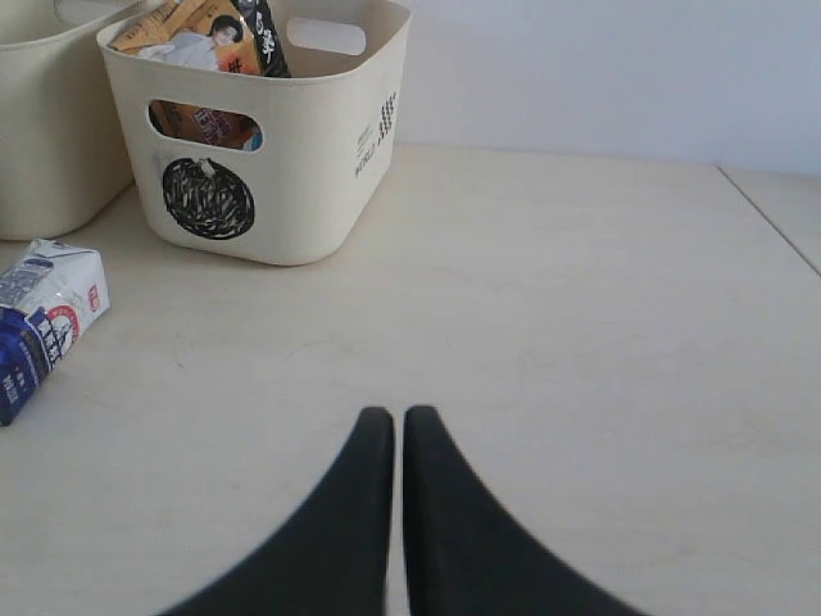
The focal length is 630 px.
how far is the circle bin at column 64, row 157 away from the gripper tips
Answer: 16.5 inches
